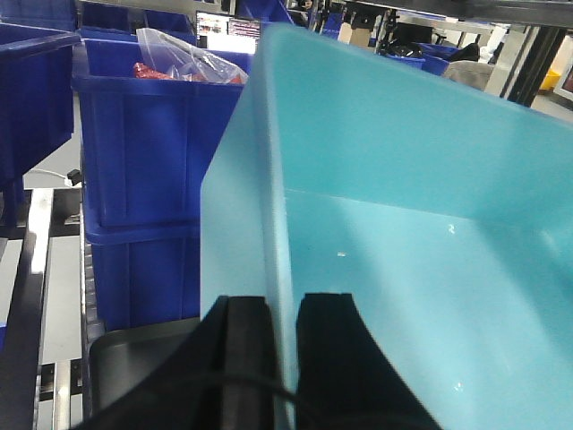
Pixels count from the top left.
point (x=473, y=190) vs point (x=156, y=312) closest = point (x=473, y=190)
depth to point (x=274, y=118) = 0.169 metres
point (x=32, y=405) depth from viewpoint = 0.442 metres
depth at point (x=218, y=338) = 0.095 metres
